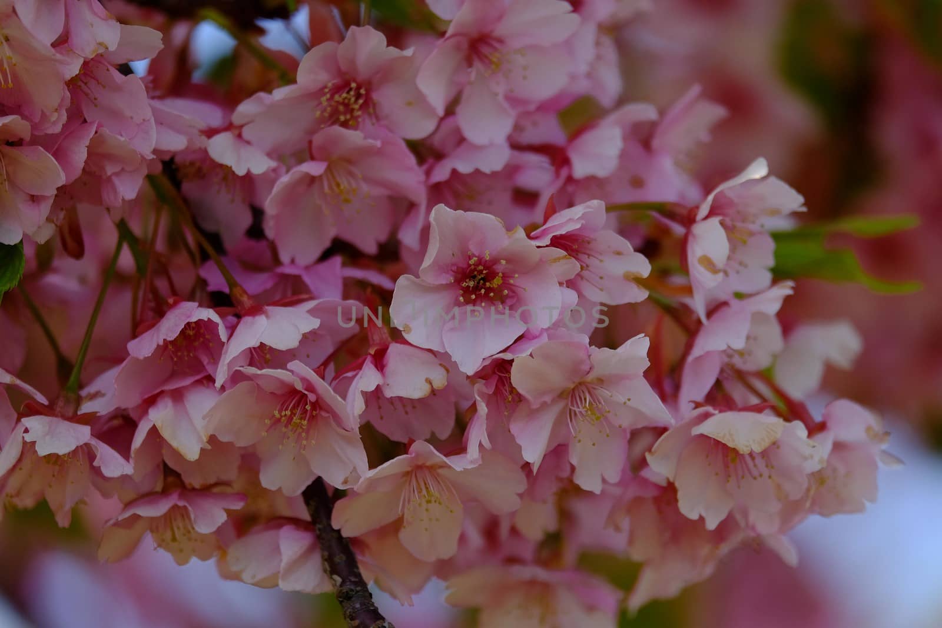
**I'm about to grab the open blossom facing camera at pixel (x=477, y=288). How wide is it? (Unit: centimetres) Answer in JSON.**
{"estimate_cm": 2.9}

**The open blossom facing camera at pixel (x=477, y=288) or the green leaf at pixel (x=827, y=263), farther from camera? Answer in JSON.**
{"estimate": "green leaf"}

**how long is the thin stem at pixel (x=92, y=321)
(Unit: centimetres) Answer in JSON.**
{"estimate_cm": 2.8}

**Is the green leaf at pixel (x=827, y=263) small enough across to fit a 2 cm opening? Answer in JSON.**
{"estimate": true}

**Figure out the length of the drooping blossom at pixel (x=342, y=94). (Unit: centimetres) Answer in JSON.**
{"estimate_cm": 3.3}

